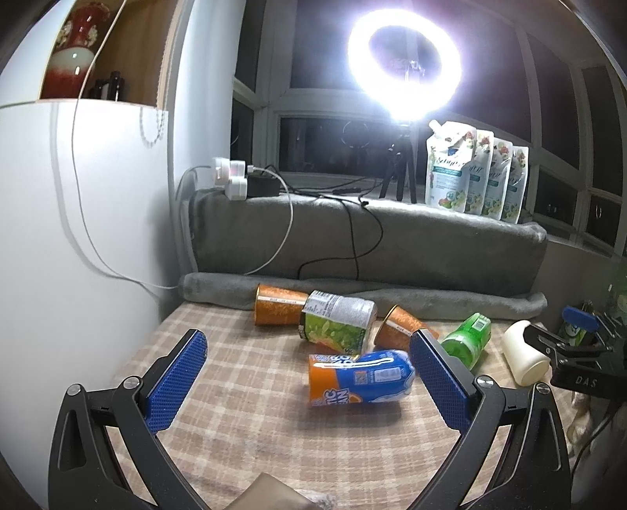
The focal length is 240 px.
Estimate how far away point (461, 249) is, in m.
0.411
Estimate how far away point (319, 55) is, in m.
0.872
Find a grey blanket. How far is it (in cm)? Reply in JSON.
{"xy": [231, 291], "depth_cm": 42.8}
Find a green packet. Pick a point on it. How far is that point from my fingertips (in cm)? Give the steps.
Where the fingertips would meet: pixel (308, 323), depth ≈ 13.1 cm
Green packet: pixel (338, 323), depth ≈ 31.3 cm
Ahead = object depth - fingertip depth = 31.3 - 13.1 = 18.2 cm
Right of the fingertips ≈ 4.0 cm
Down from the fingertips ≈ 4.8 cm
Total distance = √(ahead² + right² + down²) = √(18.2² + 4.0² + 4.8²) = 19.2 cm
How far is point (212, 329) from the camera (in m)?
0.376
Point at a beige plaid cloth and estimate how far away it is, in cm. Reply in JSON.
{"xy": [245, 420], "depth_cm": 22.6}
